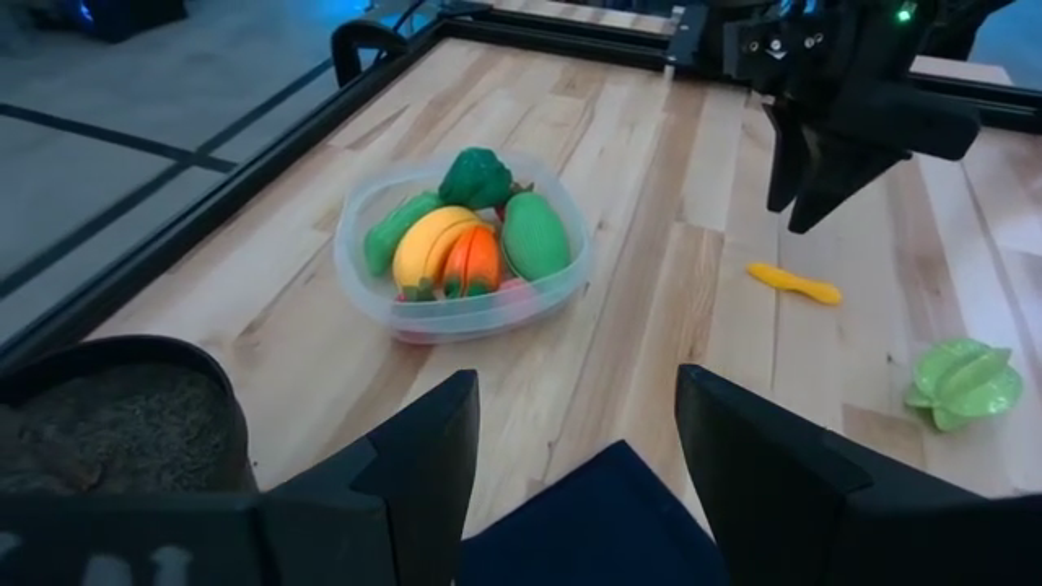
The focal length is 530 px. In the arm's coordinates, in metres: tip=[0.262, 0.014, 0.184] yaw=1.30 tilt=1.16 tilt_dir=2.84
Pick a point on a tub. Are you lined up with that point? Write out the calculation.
Tub: pixel (461, 310)
Where the gripper would land if lowered straight down: below the image
Gap right in the image ≈ -0.040 m
Gap up in the image ≈ 0.163 m
Image right, in the arm's axes = (cos(yaw), sin(yaw)) = (cos(1.30), sin(1.30)) = (0.267, 0.964)
Image up, in the arm's axes = (-sin(yaw), cos(yaw)) = (-0.964, 0.267)
Move = gap right * image right + gap up * image up = -0.040 * (0.267, 0.964) + 0.163 * (-0.964, 0.267) = (-0.168, 0.005) m
Target = tip + move = (0.262, 0.014) + (-0.168, 0.005) = (0.094, 0.019) m
Distance to move = sqrt((-0.168)^2 + 0.005^2) = 0.168 m
Lined up (within 0.02 m)? 0.168 >= 0.02, so no
